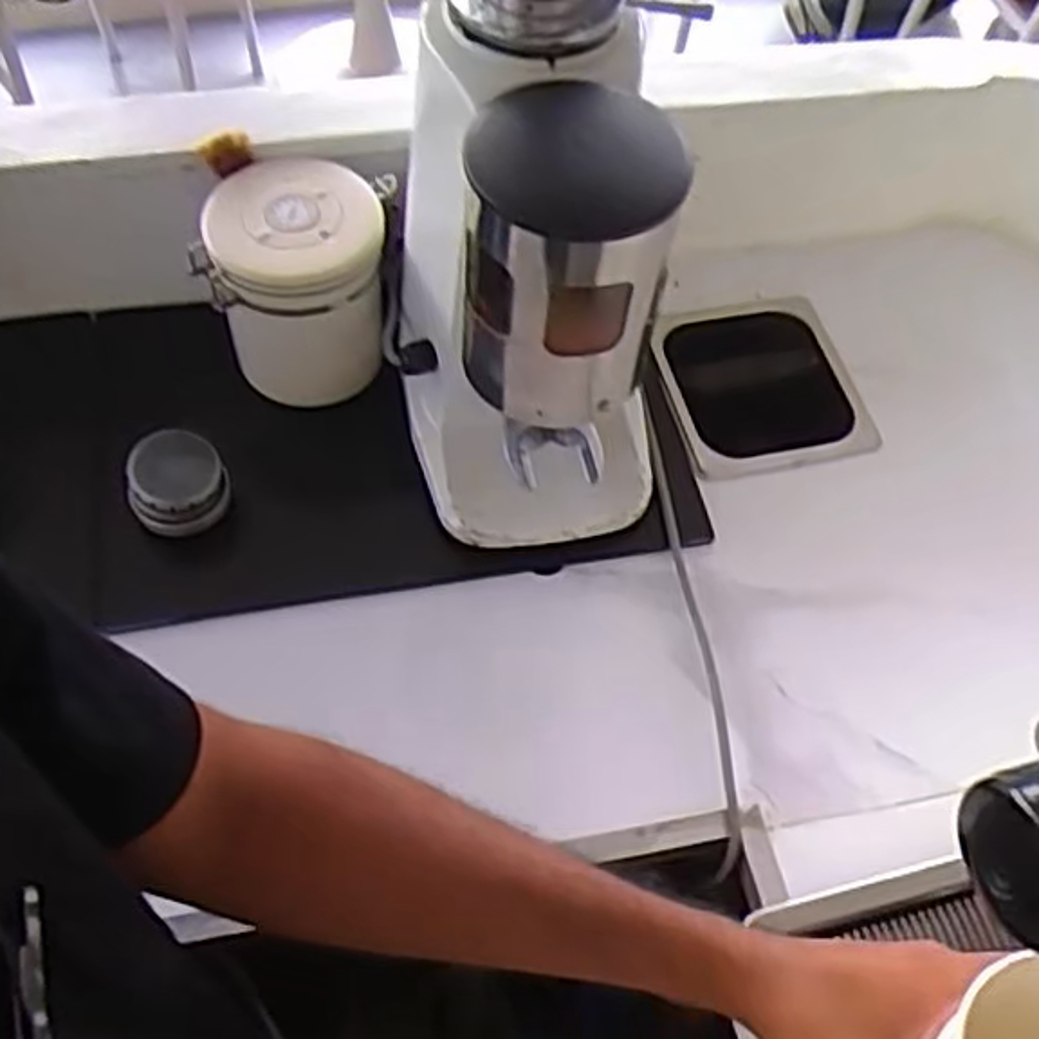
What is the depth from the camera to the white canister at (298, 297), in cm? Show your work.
Opposite edges: (291, 157), (291, 407)
True size across the view: about 19.2 cm
Size in pixels = 407 - 157 = 250 px
Focal length: about 1080 px
Distance from the camera = focal length * true size / size in pixels = 1080 * 19.2 / 250 = 82.9 cm
